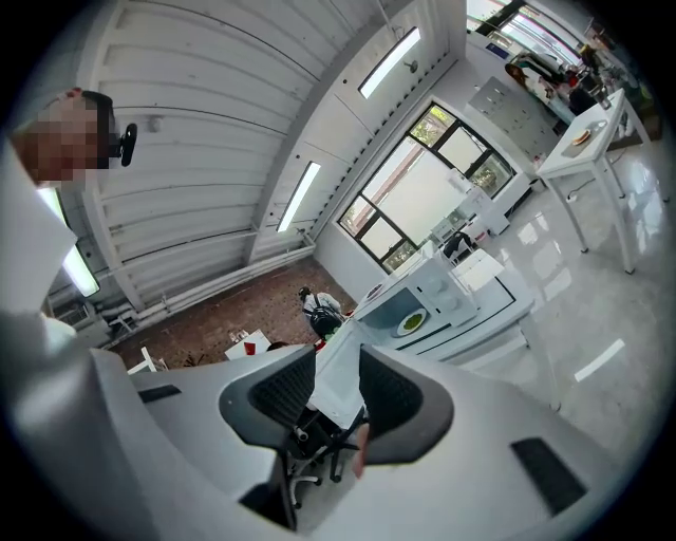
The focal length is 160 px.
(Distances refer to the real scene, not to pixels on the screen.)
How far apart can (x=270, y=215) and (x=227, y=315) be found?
6.146 ft

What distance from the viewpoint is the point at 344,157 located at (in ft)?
8.825

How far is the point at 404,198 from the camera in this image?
10.404ft

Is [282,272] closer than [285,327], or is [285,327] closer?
[285,327]

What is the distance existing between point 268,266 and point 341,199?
2213mm

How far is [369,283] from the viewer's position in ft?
12.699

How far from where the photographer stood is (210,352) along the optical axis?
1.821 meters

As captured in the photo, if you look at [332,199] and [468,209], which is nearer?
[468,209]

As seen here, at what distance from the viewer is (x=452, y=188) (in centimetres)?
261.2

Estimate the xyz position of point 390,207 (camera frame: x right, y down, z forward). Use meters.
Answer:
(1.180, -1.402, 3.386)

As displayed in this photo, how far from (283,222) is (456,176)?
114.76 inches

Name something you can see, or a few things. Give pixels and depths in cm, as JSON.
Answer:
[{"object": "green plate", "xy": [409, 321], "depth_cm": 66.4}]

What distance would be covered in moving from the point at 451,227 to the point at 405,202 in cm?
116.2

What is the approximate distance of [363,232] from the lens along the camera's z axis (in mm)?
3895

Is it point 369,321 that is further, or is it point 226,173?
point 226,173

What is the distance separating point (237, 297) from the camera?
2601 millimetres

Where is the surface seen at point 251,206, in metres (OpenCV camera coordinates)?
(-1.291, -0.942, 2.128)

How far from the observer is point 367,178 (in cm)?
328.0
